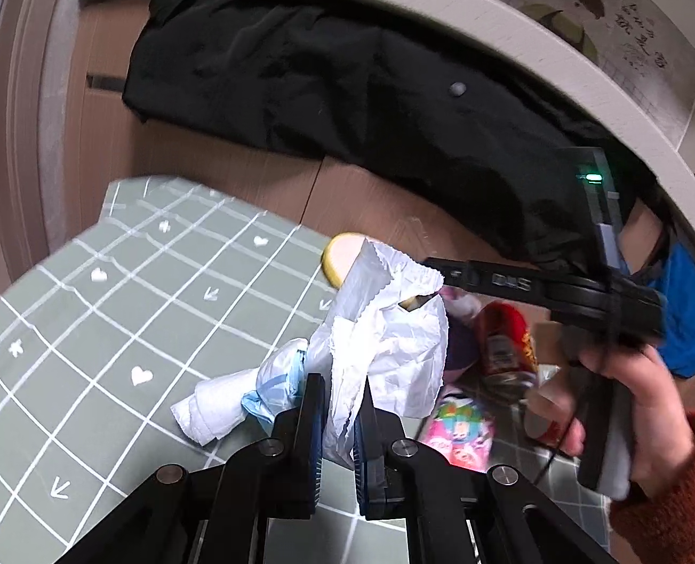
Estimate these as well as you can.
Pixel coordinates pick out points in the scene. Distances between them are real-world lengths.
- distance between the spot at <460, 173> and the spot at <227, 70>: 26.7 cm
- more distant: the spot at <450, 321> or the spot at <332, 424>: the spot at <450, 321>
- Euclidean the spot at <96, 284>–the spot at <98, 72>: 39.4 cm
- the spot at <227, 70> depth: 28.1 cm
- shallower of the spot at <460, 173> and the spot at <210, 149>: the spot at <460, 173>
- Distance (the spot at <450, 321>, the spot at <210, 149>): 34.9 cm
